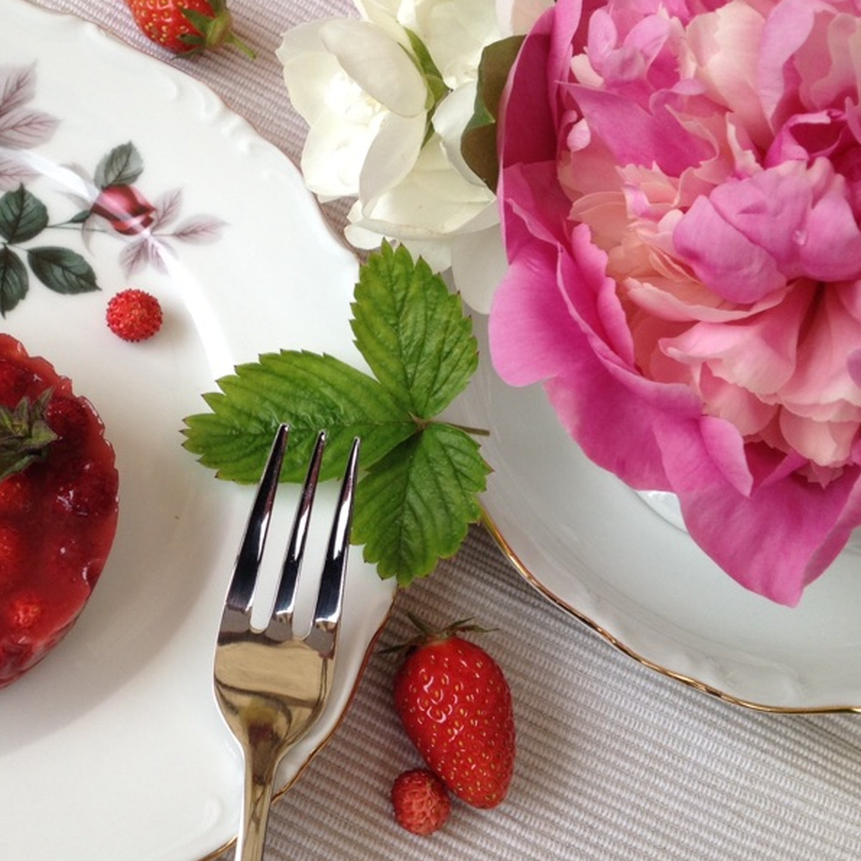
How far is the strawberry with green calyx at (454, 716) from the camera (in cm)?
22.7
